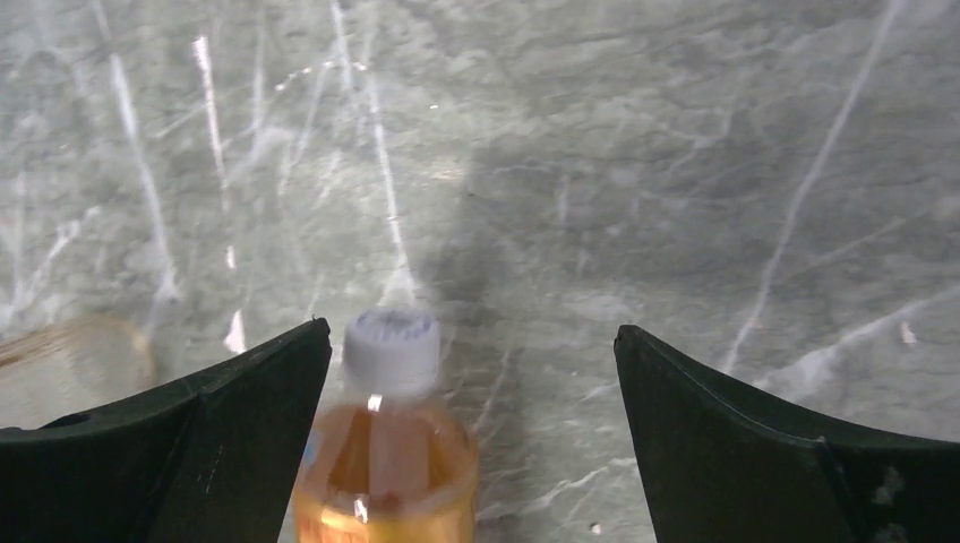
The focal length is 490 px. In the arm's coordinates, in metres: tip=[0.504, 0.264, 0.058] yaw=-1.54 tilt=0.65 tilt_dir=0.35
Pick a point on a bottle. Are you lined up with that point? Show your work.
Bottle: at (382, 449)
Spot straight below the gripper: (500, 290)
Error right in the picture ≈ -0.026 m
Error up in the picture ≈ -0.038 m
Picture right, in the arm's axes = (cos(yaw), sin(yaw)) = (cos(-1.54), sin(-1.54)) = (0.031, -1.000)
Picture up, in the arm's axes = (-sin(yaw), cos(yaw)) = (1.000, 0.031)
Move = error right × picture right + error up × picture up = -0.026 × (0.031, -1.000) + (-0.038) × (1.000, 0.031) = (-0.039, 0.025) m
New position = tip + move = (0.504, 0.264) + (-0.039, 0.025) = (0.465, 0.289) m
Distance to move = √((-0.039)² + 0.025²) = 0.046 m
Lined up (within 0.02 m)? 0.046 ≥ 0.02, so no
